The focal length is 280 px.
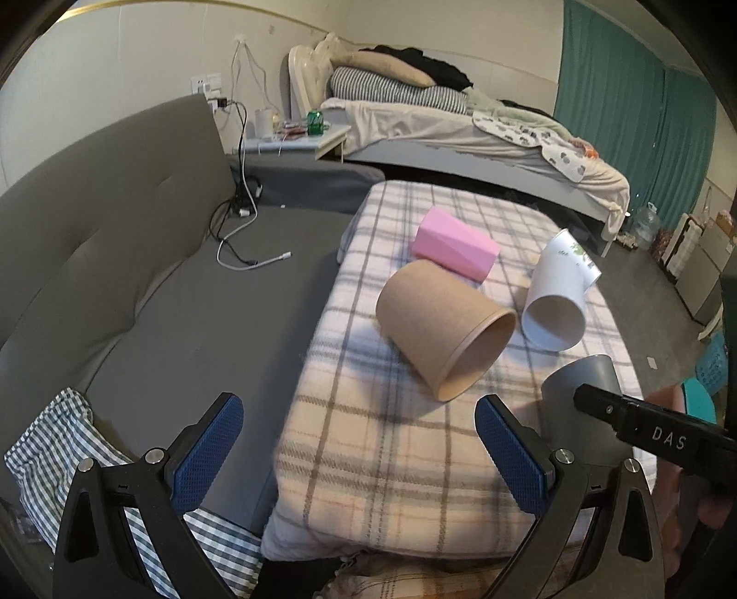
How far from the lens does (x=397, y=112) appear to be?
1.216m

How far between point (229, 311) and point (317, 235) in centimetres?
32.9

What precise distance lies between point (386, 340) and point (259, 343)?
1.077ft

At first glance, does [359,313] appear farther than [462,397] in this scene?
Yes

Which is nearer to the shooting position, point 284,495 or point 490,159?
point 284,495

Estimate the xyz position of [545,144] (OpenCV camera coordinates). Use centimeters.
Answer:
(102.0, -92.6, 107.9)

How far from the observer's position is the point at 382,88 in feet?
4.109

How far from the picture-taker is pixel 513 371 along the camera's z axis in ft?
0.778

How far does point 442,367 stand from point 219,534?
0.372 m

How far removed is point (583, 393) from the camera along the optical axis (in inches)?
5.57

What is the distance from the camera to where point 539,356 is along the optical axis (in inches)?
9.77

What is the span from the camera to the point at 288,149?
94.9cm

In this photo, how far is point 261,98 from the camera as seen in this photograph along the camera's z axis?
1003 mm

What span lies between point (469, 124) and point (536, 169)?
1.452 ft

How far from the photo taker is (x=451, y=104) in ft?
4.034

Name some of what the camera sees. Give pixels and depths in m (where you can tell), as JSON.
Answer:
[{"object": "white cable", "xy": [271, 261]}, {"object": "grey sofa", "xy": [138, 258], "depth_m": 0.527}, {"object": "plaid blanket", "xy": [396, 443], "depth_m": 0.194}, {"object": "brown paper cup", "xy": [445, 325], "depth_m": 0.179}, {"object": "pink faceted cup", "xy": [454, 249], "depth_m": 0.303}]

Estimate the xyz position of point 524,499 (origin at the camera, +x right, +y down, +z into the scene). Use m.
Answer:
(0.052, 0.057, 0.063)

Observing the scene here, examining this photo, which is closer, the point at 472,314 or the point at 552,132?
the point at 472,314
